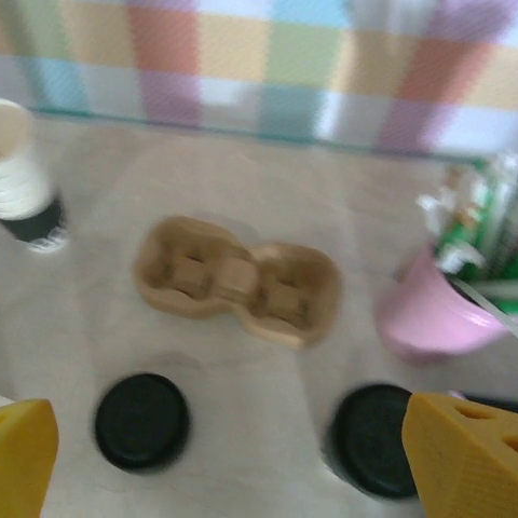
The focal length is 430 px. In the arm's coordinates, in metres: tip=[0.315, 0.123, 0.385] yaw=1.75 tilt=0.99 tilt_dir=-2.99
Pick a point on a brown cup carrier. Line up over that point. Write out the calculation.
Brown cup carrier: pixel (195, 272)
Where the gripper would land: (212, 490)
Offset right in the picture ≈ -0.022 m
Offset up in the picture ≈ 0.221 m
Picture right, in the arm's axes = (cos(yaw), sin(yaw)) = (cos(1.75), sin(1.75)) = (-0.178, 0.984)
Picture up, in the arm's axes = (-sin(yaw), cos(yaw)) = (-0.984, -0.178)
Move = offset right × picture right + offset up × picture up = -0.022 × (-0.178, 0.984) + 0.221 × (-0.984, -0.178) = (-0.214, -0.061) m
Target = tip + move = (0.315, 0.123) + (-0.214, -0.061) = (0.101, 0.062) m
Distance to move = √((-0.214)² + (-0.061)²) = 0.223 m
Lined up before the move (within 0.02 m)? 0.223 ≥ 0.02, so no
